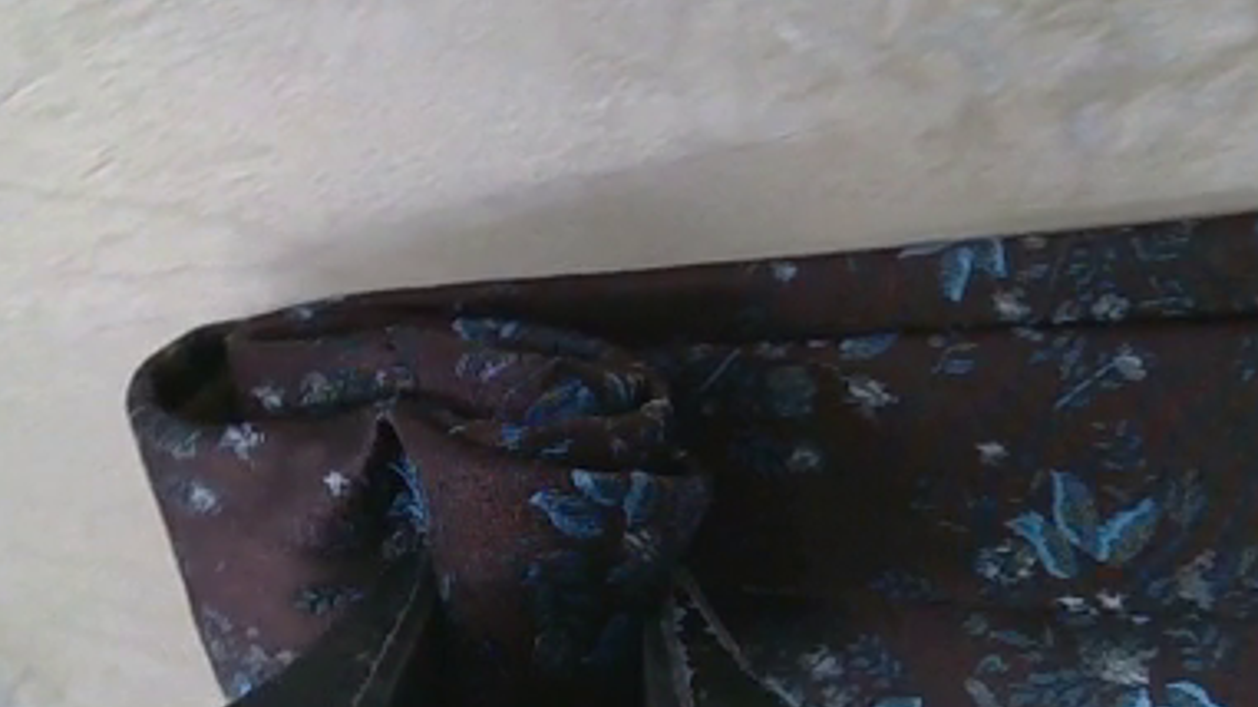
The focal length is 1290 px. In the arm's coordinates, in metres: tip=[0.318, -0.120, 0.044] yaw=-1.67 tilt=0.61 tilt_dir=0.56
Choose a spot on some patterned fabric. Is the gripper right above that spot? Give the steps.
Patterned fabric: pixel (1243, 517)
Going straight down, the gripper lands at: (648, 475)
Offset right in the picture ~ 0.072 m
Offset up in the picture ~ 0.013 m (measured parallel to the ground, though from here the point appears below the landing spot)
Picture right, in the arm's axes = (cos(yaw), sin(yaw)) = (cos(-1.67), sin(-1.67)) = (-0.099, -0.995)
Picture up, in the arm's axes = (-sin(yaw), cos(yaw)) = (0.995, -0.099)
Move = offset right * picture right + offset up * picture up = 0.072 * (-0.099, -0.995) + 0.013 * (0.995, -0.099) = (0.006, -0.073) m
New position = tip + move = (0.318, -0.120) + (0.006, -0.073) = (0.324, -0.193) m
Length of the move = sqrt(0.006**2 + (-0.073)**2) = 0.073 m
Lined up (within 0.02 m)? 0.073 >= 0.02, so no
